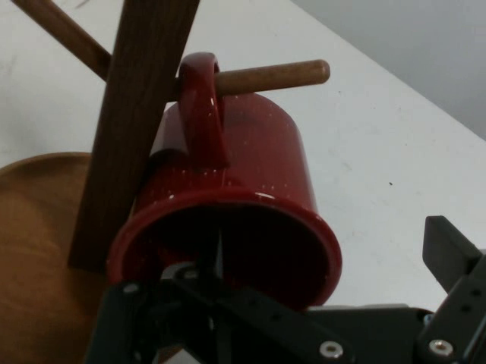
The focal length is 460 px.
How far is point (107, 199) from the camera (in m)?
0.21
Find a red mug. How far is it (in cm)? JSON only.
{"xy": [228, 174], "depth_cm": 18.0}
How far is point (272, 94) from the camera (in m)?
0.47
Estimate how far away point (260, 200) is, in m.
0.17
